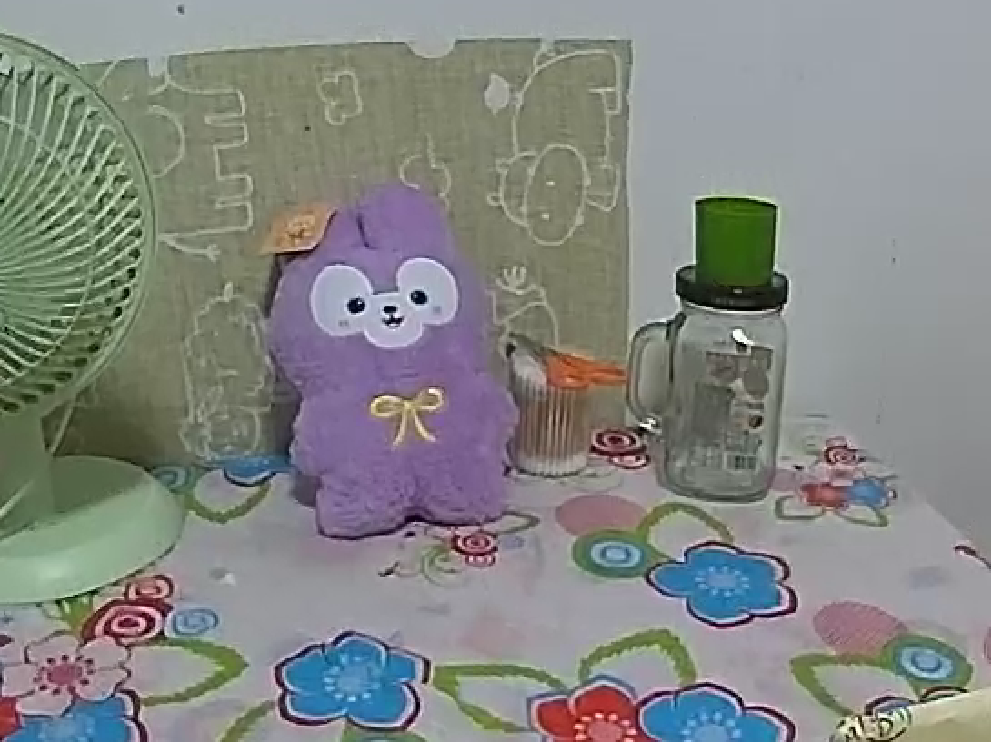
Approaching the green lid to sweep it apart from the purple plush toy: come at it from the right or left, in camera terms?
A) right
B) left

B)

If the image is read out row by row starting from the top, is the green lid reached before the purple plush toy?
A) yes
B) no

A)

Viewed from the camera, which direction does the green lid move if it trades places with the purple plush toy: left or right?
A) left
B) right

A)

